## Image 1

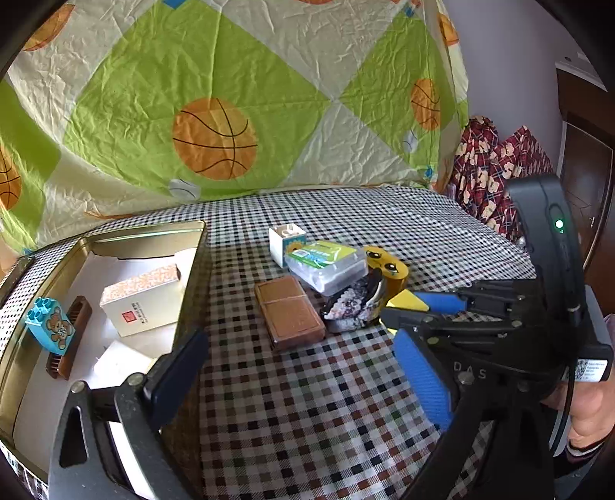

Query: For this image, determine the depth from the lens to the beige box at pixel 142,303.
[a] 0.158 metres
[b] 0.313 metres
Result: [a]
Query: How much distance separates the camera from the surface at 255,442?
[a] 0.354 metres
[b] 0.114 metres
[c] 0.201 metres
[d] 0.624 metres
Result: [b]
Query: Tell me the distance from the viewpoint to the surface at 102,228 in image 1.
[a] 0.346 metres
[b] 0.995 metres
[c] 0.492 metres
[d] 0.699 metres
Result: [a]
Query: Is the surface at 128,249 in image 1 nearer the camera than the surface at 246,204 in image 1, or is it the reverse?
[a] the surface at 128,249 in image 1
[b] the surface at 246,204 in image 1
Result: [a]
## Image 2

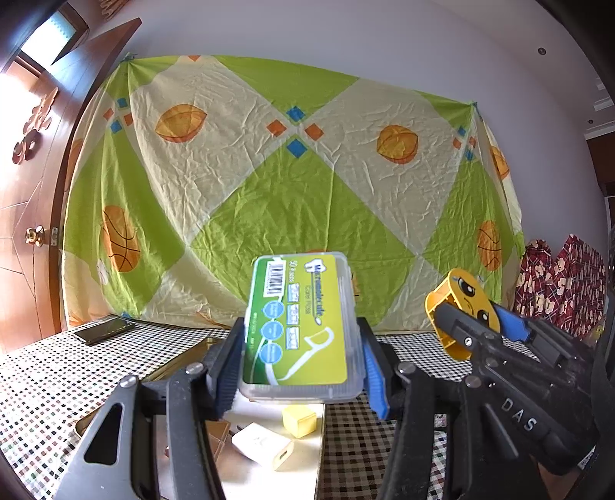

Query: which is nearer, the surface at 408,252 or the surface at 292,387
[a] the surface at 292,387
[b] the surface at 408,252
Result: [a]
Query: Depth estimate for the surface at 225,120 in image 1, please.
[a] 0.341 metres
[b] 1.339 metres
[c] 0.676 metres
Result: [a]
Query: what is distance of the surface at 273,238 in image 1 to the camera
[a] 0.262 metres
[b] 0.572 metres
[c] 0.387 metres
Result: [a]
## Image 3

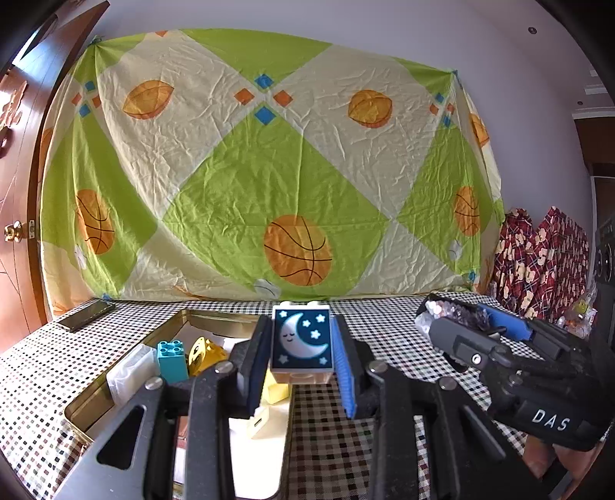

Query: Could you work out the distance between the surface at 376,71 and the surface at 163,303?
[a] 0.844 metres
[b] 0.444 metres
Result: [a]
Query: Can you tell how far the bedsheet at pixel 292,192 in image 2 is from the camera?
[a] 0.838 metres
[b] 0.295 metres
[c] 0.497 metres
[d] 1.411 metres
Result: [c]
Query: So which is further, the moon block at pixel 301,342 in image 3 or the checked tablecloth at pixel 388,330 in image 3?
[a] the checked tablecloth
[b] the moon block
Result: [a]
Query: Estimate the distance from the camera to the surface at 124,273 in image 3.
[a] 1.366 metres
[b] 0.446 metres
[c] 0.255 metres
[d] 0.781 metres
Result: [b]
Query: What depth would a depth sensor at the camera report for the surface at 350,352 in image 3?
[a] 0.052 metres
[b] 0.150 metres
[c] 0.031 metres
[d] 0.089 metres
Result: [d]
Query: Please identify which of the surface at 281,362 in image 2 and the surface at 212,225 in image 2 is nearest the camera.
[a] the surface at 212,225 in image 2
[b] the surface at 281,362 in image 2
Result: [b]
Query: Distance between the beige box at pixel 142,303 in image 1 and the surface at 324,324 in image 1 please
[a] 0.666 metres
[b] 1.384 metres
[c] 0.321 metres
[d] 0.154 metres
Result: [d]
